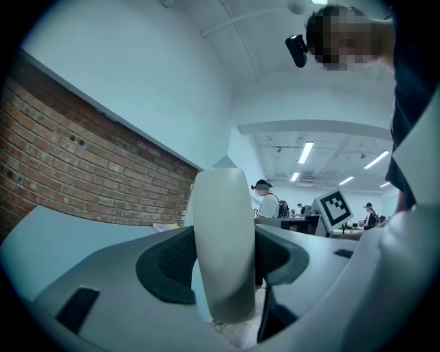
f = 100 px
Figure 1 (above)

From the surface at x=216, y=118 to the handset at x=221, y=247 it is 55.9 in.
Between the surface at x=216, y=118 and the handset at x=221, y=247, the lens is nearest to the handset at x=221, y=247.
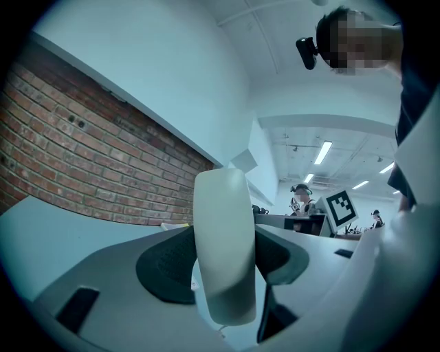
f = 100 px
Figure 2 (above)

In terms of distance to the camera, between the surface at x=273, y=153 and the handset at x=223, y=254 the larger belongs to the surface at x=273, y=153.
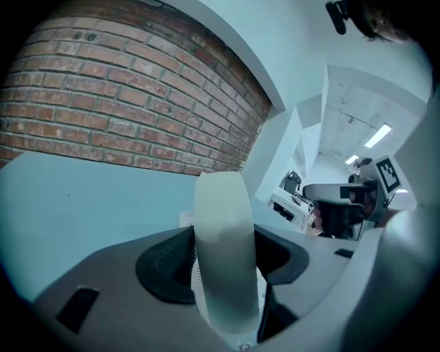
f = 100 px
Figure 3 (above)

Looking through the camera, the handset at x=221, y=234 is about 2.9 in away.
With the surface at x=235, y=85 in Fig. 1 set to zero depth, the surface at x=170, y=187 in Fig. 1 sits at -25.8 in.
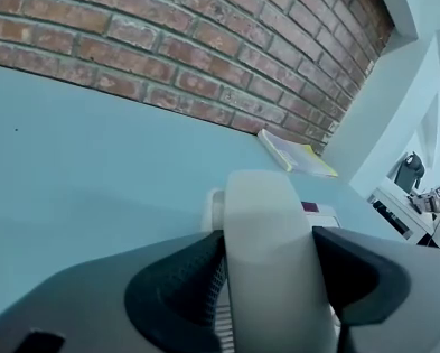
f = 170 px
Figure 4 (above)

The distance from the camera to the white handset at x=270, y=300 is 2.9 in.
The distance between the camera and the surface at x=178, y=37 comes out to 11.9 in.
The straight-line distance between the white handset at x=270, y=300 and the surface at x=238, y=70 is 17.6 in.
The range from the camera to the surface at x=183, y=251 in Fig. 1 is 2.6 in.
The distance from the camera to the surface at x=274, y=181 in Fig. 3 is 34.3 in.
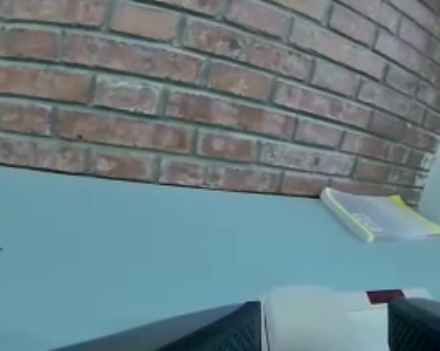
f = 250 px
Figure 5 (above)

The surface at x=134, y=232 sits 13.5 in from the camera.
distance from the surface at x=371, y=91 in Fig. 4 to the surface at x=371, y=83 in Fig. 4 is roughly 1.5 in
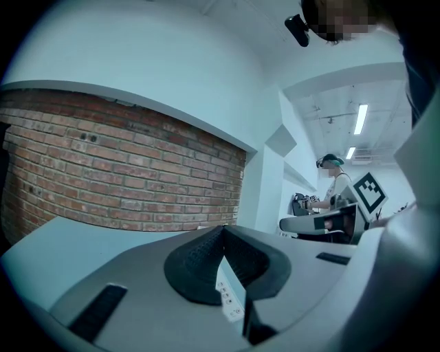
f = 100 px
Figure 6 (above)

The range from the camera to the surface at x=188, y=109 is 18.7 in.
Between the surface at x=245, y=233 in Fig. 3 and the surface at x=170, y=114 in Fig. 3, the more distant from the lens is the surface at x=170, y=114 in Fig. 3.
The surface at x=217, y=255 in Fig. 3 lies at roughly 2.8 in from the camera.
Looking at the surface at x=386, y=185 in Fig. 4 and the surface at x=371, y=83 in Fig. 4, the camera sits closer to the surface at x=371, y=83 in Fig. 4.
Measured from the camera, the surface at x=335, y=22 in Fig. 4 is 11.8 in away.
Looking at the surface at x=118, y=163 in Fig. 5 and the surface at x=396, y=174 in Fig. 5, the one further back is the surface at x=396, y=174 in Fig. 5.
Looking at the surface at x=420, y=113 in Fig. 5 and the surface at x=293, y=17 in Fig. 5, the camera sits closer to the surface at x=293, y=17 in Fig. 5.
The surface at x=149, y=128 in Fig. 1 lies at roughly 23.1 in from the camera.
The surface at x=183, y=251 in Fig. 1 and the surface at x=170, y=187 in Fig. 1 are 37.9 in apart.
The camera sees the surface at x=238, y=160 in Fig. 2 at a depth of 41.5 in.
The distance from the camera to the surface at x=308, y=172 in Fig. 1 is 163.0 in.
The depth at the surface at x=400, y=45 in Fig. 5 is 16.5 in.
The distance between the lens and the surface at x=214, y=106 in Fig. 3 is 17.7 in.
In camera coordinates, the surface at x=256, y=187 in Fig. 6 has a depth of 31.0 in.
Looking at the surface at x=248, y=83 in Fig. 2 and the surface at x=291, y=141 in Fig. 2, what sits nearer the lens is the surface at x=248, y=83 in Fig. 2.
